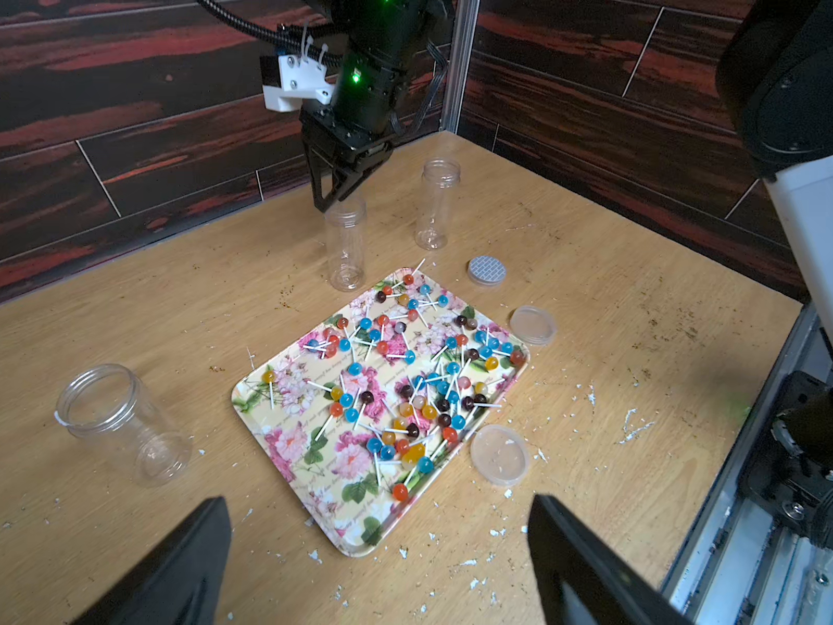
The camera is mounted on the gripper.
The horizontal direction the lid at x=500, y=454 must move in the image to reach the flowered tray at x=326, y=467 is left.
Compared with the flowered tray at x=326, y=467, the jar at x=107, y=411 sits to the left in the photo.
